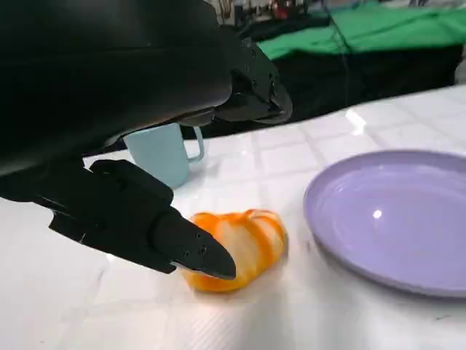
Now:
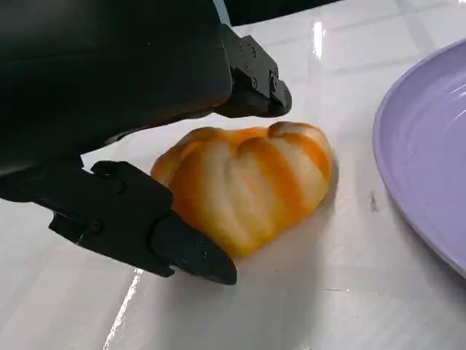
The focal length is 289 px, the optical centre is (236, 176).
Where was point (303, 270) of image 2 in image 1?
[278, 285]
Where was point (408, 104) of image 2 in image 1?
[317, 194]
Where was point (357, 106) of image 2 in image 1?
[290, 196]
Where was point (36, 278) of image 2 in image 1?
[79, 329]
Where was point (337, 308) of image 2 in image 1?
[300, 299]
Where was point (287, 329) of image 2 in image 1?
[277, 315]
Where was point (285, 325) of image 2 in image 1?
[275, 313]
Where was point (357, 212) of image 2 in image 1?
[301, 253]
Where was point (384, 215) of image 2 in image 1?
[315, 252]
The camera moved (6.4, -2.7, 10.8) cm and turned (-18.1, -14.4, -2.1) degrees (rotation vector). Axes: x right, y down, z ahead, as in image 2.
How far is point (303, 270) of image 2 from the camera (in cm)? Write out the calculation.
Same point in image 1: (278, 285)
Lens distortion: small
With the camera's turn undone = (278, 285) rotated by (18.1, 14.4, 2.1) degrees = (349, 195)
Parallax in y = 195 - 270 = -75 px
Pixels from centre = 195 - 176 = 19 px
Depth = (focal length * move down - pixels from centre * move ahead) / parallax = (289 * (-2.7) - 19 * 10.8) / (-75) = (-780.3 - 205.2) / (-75) = -985.5 / (-75) = 13.1 cm
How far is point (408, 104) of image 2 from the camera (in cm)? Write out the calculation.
Same point in image 1: (317, 194)
Lens distortion: small
With the camera's turn undone = (317, 194) rotated by (18.1, 14.4, 2.1) degrees = (409, 102)
Parallax in y = 102 - 104 = -2 px, too small to triangulate
Estimated depth: about 16.2 cm
